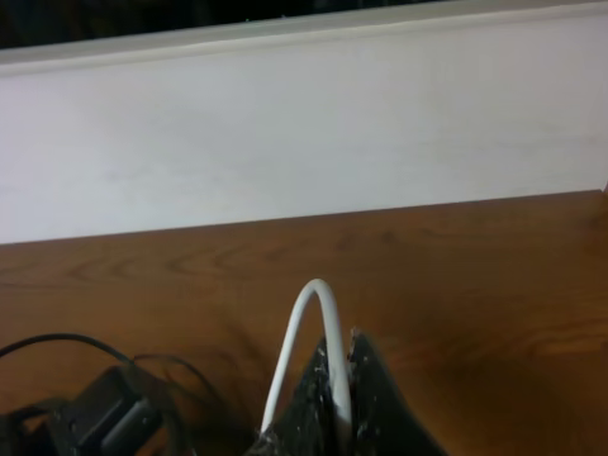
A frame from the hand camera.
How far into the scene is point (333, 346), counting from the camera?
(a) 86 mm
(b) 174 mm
(a)
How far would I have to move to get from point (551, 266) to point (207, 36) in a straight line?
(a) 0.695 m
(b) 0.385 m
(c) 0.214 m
(a)
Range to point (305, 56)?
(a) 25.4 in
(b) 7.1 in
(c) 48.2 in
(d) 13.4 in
(a)
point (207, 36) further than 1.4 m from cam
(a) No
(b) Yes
(a)
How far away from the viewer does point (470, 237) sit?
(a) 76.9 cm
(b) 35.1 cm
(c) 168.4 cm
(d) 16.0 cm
(a)
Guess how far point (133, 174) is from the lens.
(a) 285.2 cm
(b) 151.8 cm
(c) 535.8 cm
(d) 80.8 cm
(d)
